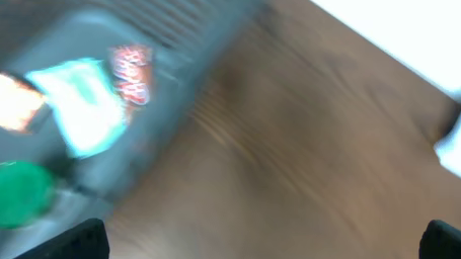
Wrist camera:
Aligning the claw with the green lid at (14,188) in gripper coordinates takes 9 inches to the left and 5 inches down.
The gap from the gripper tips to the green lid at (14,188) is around 13 inches.
